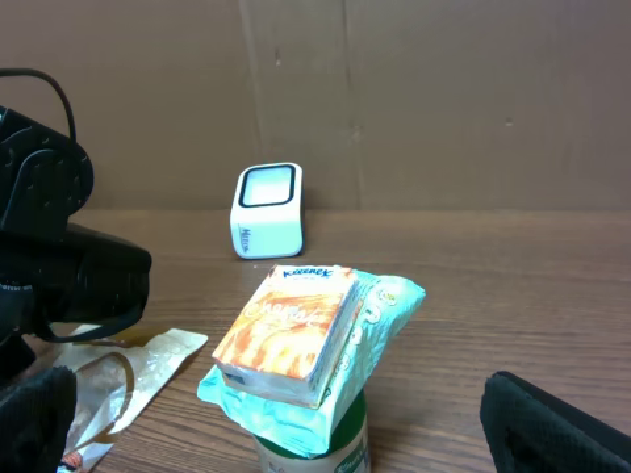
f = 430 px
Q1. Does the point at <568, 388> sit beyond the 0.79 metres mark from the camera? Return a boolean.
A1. False

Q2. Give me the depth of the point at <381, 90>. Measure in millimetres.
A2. About 570 millimetres

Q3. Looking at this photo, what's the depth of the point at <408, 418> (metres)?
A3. About 0.307 metres

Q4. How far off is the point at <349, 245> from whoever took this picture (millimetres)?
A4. About 556 millimetres

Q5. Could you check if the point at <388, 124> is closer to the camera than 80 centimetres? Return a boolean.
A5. True

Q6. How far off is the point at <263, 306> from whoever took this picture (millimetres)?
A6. About 225 millimetres

